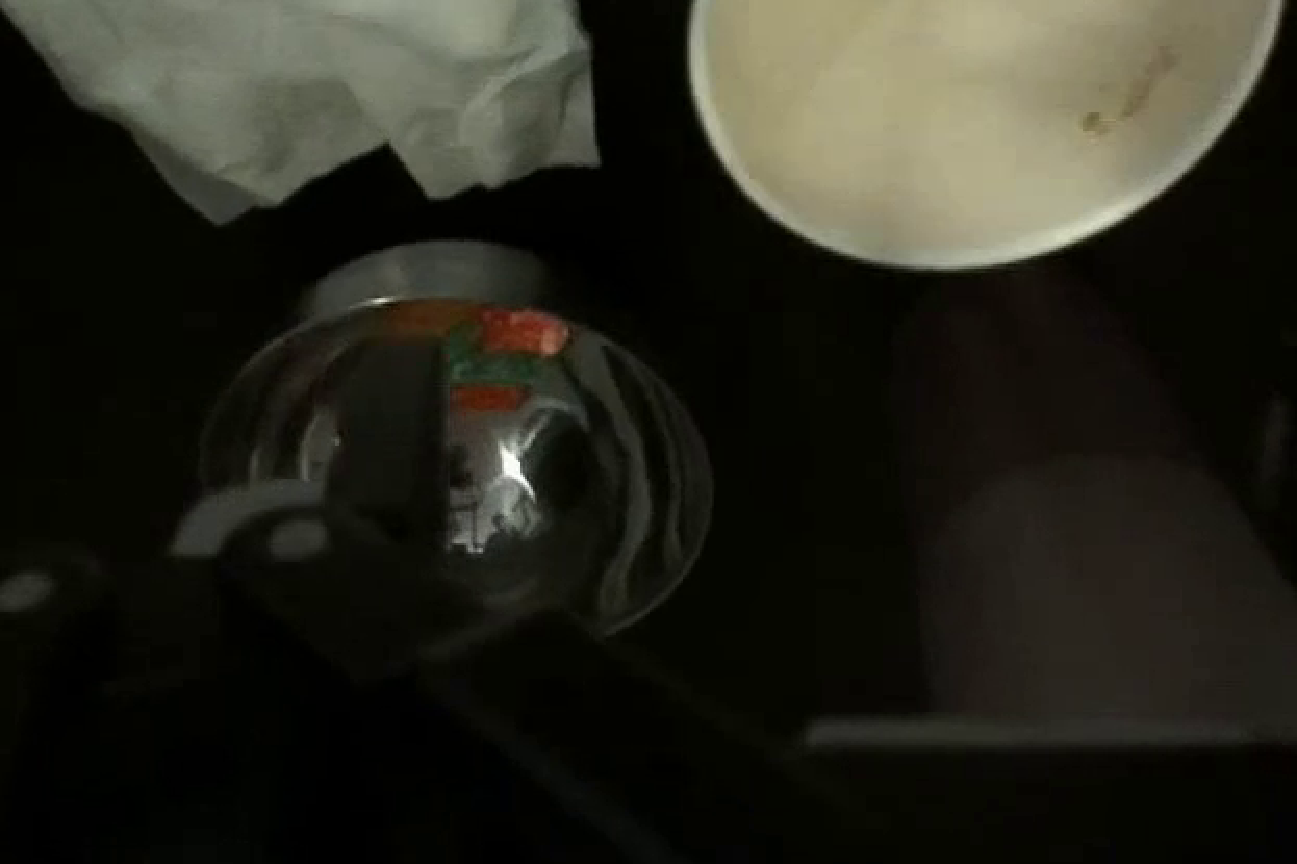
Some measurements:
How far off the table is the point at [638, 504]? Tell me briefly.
Relative to the table, the height of the point at [638, 504] is 4.8 centimeters.

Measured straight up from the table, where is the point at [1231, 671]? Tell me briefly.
The point at [1231, 671] is 14.5 centimeters above the table.

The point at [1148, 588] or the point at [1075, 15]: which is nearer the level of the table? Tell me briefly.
The one that's lower is the point at [1075, 15].

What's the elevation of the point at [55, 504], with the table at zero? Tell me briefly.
Measured up from the table, the point at [55, 504] is at 0.0 centimeters.

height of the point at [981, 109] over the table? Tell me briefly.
The point at [981, 109] is 9.5 centimeters above the table.

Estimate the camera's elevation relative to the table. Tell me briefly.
The camera is 31.9 centimeters above the table.

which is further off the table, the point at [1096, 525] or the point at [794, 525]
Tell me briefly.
Of the point at [1096, 525] and the point at [794, 525], the point at [1096, 525] is higher.

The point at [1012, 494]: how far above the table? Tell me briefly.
Relative to the table, the height of the point at [1012, 494] is 8.8 centimeters.

